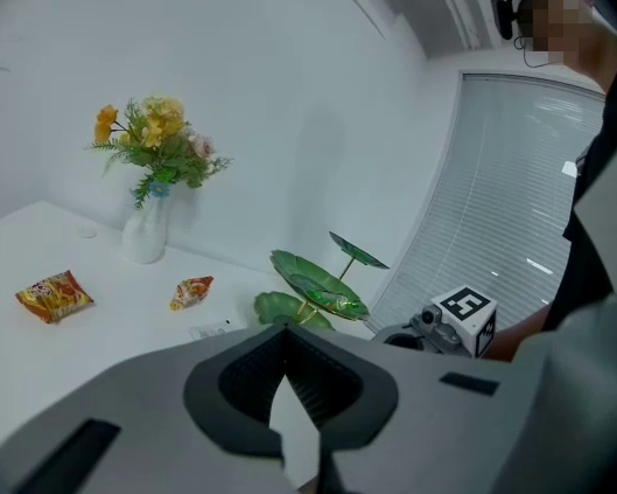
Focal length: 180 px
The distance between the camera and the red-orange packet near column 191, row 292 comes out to 28.7 centimetres.
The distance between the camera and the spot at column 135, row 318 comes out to 19.2 centimetres.
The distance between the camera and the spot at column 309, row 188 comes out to 60.5 centimetres.
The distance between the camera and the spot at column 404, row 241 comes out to 82.5 centimetres.
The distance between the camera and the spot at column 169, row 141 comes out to 23.6 centimetres.
